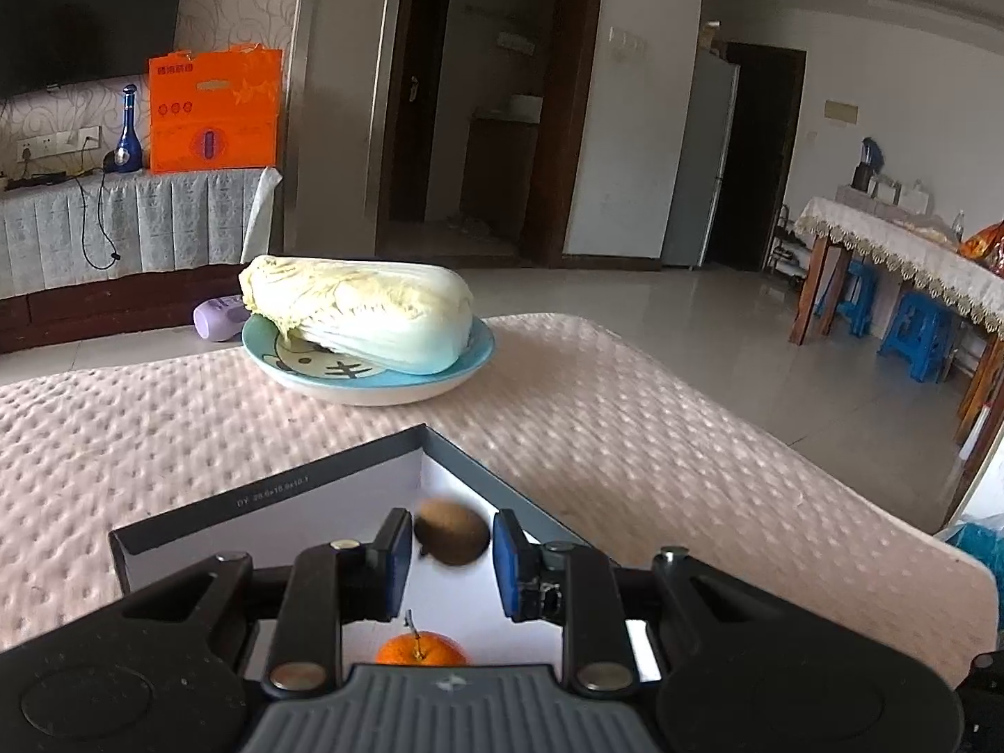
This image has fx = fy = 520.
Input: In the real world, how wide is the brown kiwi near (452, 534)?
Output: 2.3cm
